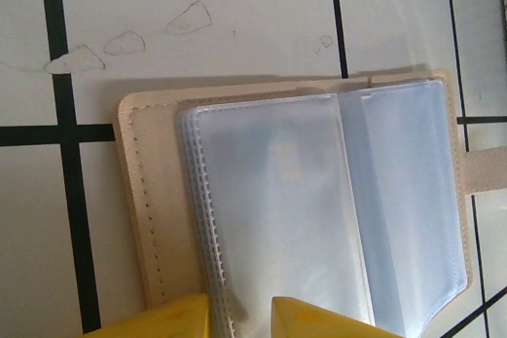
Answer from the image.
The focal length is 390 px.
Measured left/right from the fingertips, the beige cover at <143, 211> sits 1 in to the left.
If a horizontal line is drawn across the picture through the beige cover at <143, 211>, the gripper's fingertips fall below it.
